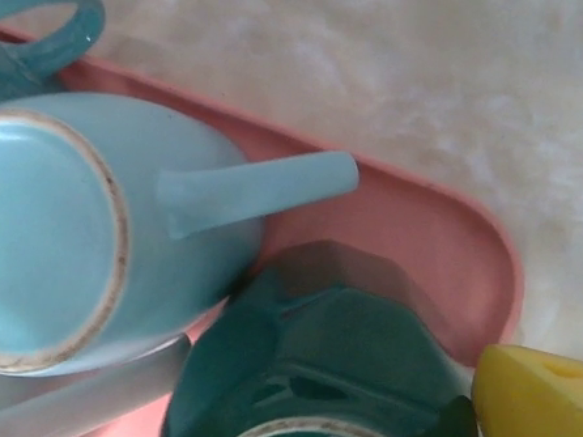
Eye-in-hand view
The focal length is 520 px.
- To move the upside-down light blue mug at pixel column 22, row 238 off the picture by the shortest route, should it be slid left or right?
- Left
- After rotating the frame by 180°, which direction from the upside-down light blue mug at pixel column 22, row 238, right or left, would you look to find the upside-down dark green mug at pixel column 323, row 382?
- Left
